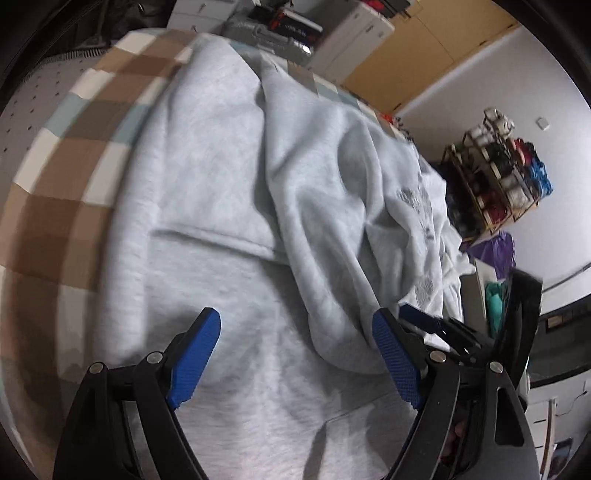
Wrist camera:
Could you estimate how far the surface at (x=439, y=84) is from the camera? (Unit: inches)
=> 52.5 in from the camera.
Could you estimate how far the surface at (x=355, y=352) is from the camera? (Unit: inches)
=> 5.9 in from the camera.
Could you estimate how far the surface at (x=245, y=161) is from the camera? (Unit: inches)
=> 6.3 in from the camera.
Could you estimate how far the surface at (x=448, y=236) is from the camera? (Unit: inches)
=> 12.3 in from the camera.
